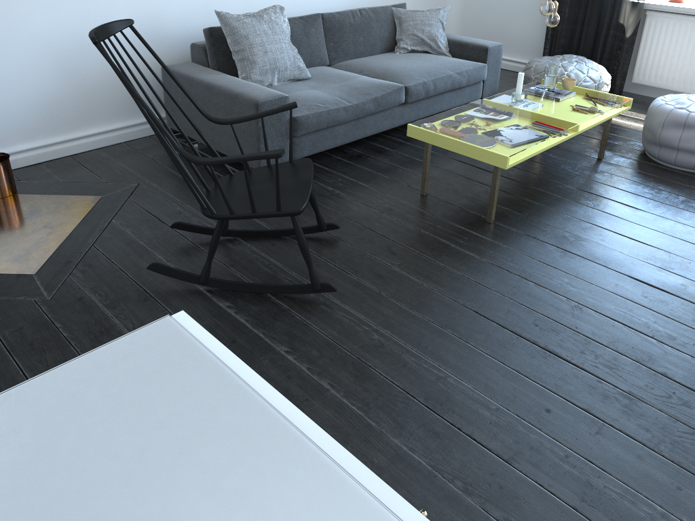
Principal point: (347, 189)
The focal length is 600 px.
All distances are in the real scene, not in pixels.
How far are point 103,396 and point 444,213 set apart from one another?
8.35 meters

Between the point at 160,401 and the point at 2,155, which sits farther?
the point at 160,401

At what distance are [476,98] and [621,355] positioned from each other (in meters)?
2.80

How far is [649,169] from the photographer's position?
3667mm

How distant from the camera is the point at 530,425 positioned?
1818 mm

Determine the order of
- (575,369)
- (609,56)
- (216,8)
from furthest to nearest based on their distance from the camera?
(609,56) > (216,8) > (575,369)

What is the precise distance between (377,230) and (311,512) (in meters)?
7.24

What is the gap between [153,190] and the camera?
3.25 meters

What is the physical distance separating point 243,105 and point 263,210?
3.71 feet

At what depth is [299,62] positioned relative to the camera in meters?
3.82

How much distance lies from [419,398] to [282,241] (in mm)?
1108

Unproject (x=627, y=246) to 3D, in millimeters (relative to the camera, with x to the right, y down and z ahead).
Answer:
(1314, 269, 2805)

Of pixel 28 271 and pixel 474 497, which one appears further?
pixel 28 271

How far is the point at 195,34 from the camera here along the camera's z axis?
403cm

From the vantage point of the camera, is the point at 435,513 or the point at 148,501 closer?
the point at 435,513

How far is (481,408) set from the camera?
188 cm

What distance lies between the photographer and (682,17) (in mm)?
4668

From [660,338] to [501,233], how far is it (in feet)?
2.86

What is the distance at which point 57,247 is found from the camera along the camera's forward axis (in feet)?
8.82

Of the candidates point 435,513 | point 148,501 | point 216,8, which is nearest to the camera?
point 435,513

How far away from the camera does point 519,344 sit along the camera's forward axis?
2.16 metres

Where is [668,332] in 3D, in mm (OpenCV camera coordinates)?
(1199, 537, 2234)

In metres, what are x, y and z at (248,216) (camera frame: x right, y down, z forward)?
(-0.38, 0.10, 2.26)
